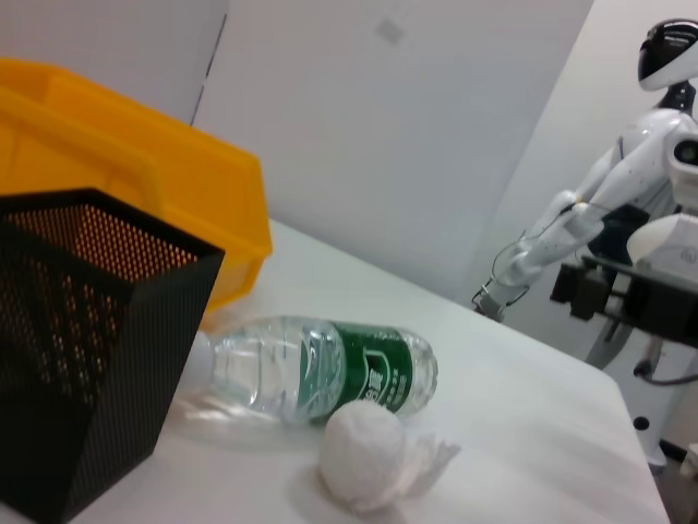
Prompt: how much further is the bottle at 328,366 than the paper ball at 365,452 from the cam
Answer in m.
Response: 0.054 meters

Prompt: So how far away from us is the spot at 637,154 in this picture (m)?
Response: 1.802 meters

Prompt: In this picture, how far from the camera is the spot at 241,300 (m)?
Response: 0.557 meters

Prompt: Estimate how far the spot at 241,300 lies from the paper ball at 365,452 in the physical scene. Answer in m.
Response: 0.256 meters

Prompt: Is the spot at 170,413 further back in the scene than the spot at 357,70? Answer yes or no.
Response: no

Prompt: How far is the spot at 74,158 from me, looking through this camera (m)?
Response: 0.372 meters

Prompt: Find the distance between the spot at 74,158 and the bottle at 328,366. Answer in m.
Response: 0.183 meters

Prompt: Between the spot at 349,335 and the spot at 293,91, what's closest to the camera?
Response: the spot at 349,335

